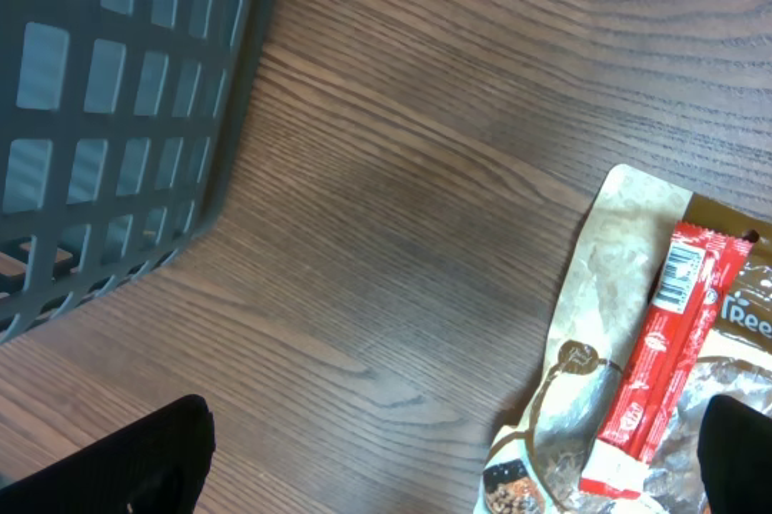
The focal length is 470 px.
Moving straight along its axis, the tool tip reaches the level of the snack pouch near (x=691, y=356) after 11.3 cm.
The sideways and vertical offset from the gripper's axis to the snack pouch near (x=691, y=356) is 12.1 cm to the right and 7.1 cm down.
